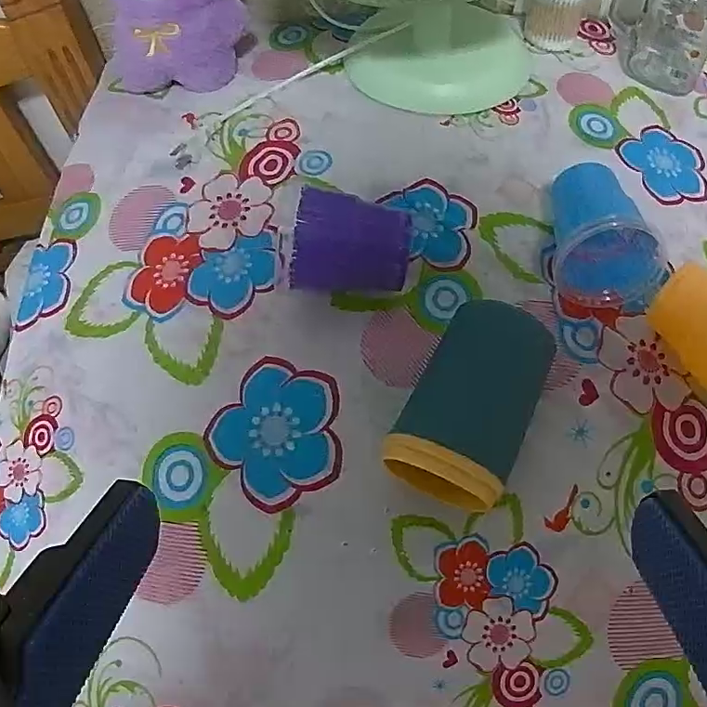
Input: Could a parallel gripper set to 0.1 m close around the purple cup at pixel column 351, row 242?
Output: Yes.
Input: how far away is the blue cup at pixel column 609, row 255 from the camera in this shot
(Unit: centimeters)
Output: 36.2 cm.
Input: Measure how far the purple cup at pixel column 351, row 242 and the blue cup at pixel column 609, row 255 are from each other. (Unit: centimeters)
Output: 17.2 cm.
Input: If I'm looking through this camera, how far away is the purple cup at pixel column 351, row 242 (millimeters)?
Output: 337 mm.
